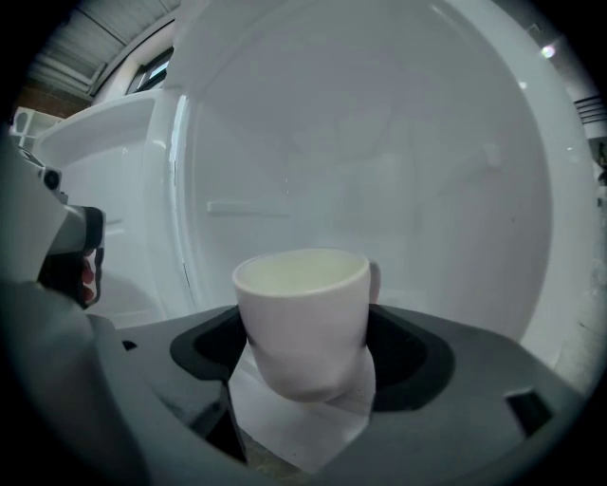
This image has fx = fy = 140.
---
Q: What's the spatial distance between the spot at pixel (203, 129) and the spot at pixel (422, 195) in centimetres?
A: approx. 28.7 cm
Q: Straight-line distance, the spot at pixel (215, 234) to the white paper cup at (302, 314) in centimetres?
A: approx. 15.4 cm
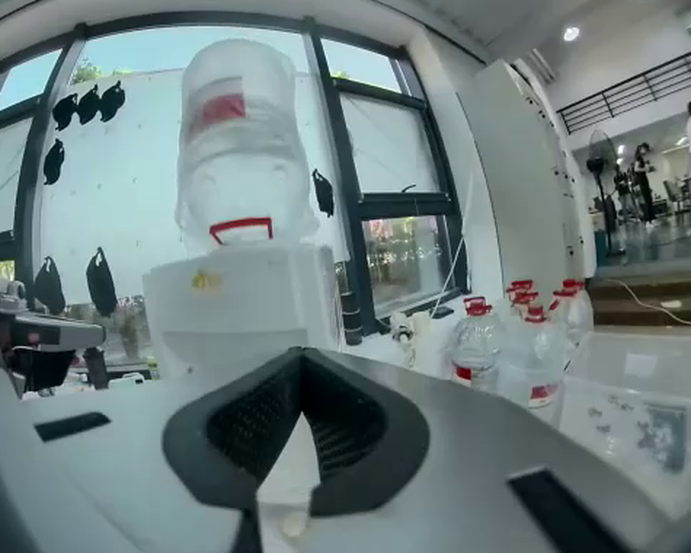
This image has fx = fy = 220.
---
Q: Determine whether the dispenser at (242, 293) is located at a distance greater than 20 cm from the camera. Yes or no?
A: yes
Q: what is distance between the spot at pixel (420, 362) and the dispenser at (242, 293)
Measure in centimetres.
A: approx. 97.4 cm
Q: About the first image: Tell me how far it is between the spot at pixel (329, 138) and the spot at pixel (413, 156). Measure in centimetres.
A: approx. 13.3 cm
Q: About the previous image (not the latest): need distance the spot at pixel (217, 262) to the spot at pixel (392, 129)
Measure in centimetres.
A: approx. 29.4 cm
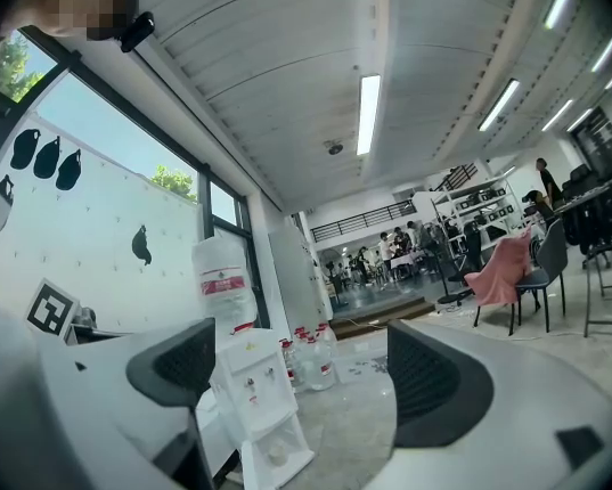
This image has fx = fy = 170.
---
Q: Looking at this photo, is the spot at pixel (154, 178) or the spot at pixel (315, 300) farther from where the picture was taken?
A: the spot at pixel (315, 300)
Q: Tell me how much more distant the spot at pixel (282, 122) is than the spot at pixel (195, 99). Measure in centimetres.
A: approx. 73.8 cm
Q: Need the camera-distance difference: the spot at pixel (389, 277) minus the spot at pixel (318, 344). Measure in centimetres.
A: approx. 281.4 cm
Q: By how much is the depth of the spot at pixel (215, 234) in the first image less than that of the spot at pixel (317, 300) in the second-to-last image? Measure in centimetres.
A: 11.6 cm
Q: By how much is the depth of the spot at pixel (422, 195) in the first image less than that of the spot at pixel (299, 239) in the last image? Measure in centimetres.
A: 228.1 cm
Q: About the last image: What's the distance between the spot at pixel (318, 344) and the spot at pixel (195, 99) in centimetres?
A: approx. 260.1 cm
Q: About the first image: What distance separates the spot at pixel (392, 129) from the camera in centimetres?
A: approx. 15.6 cm
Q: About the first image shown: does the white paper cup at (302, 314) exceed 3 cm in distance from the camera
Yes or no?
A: yes
